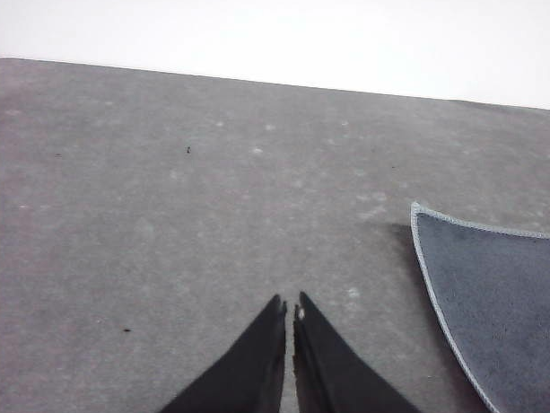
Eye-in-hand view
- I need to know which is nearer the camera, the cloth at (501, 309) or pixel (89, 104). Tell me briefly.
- The cloth at (501, 309), by the look of it.
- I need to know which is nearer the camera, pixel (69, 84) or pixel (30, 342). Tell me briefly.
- Pixel (30, 342), by the look of it.
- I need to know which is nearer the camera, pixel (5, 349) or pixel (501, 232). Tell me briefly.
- Pixel (5, 349), by the look of it.
